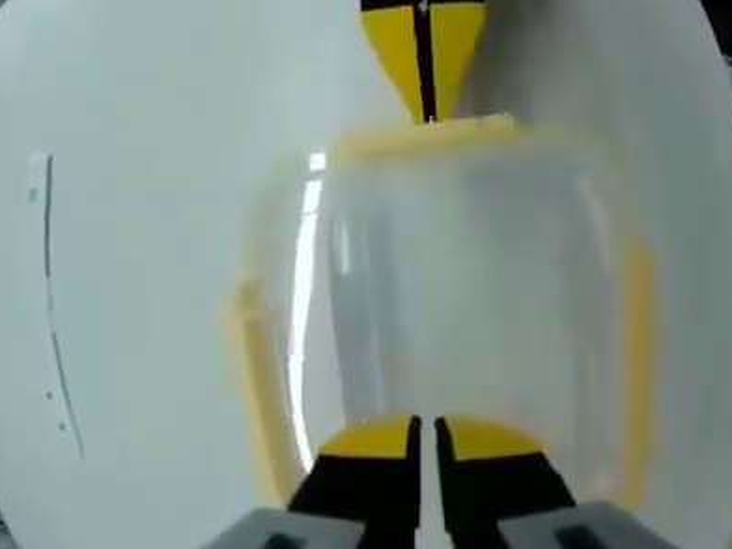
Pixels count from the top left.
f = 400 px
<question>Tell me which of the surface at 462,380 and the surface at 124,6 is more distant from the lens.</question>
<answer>The surface at 124,6.</answer>
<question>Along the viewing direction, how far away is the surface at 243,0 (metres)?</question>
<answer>Around 0.226 metres.</answer>
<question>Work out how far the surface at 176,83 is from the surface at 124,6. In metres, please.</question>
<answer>Around 0.158 metres.</answer>
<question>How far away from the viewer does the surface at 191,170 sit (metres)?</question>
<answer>Around 0.235 metres.</answer>
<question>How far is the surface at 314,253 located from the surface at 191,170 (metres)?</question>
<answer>Around 0.105 metres.</answer>
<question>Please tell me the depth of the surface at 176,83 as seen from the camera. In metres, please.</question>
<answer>Around 0.240 metres.</answer>
